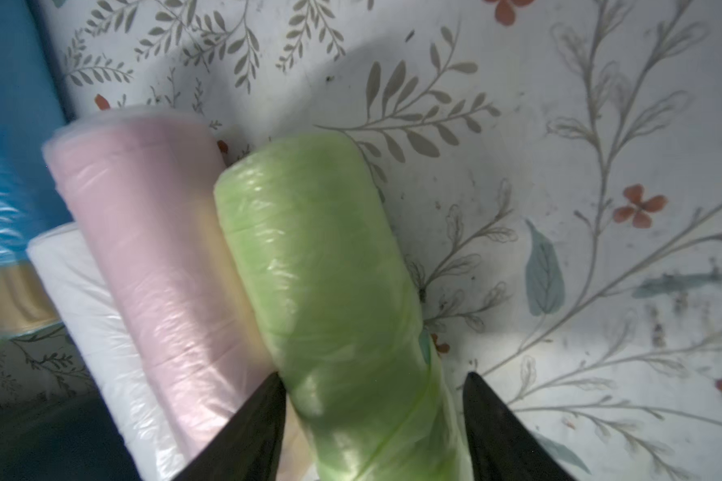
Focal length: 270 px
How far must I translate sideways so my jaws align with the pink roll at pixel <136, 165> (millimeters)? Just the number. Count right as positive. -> -74
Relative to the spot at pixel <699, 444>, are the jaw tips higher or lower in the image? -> higher
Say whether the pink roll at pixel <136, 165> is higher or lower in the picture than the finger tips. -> higher
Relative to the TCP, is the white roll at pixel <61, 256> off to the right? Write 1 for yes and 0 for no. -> 0
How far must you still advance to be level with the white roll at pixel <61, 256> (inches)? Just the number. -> 0.9
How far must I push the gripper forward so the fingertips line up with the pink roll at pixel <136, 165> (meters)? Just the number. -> 0.019
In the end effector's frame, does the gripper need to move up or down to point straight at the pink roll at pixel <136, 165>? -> up
